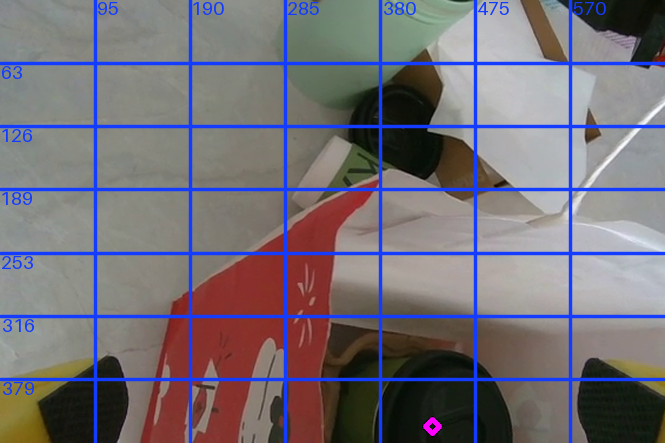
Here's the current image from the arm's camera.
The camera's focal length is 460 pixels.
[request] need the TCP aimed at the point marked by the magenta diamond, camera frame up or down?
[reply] down
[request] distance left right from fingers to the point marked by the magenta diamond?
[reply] right 4.5 cm
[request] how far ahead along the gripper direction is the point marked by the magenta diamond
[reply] 10.4 cm
